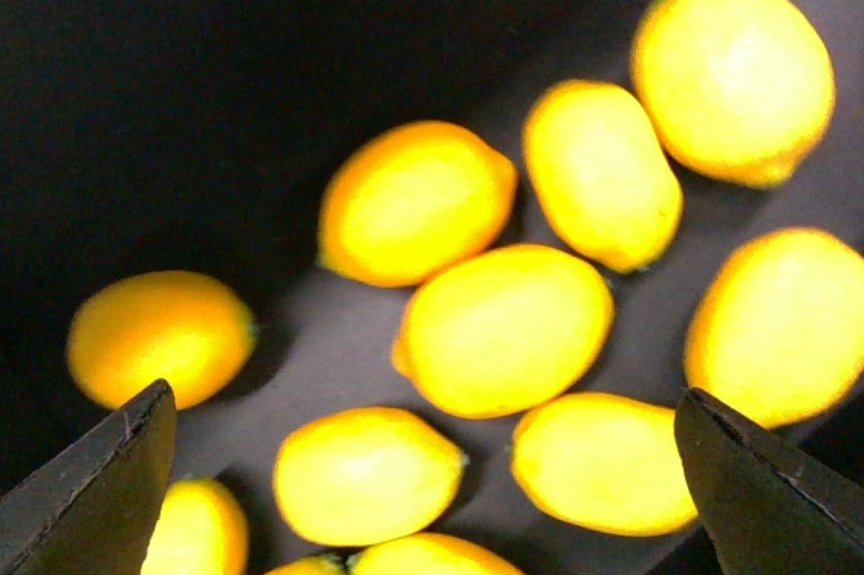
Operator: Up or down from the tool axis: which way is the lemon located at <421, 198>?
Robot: It's down.
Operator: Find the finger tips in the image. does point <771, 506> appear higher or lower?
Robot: In the image, point <771, 506> appears lower than the finger tips.
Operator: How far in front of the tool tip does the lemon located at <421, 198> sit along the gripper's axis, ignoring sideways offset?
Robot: About 13.9 cm along the axis.
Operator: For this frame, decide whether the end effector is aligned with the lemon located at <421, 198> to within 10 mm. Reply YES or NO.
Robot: NO
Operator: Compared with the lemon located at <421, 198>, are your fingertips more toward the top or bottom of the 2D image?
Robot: The fingertips are nearer the bottom of the 2D image than the lemon located at <421, 198>.
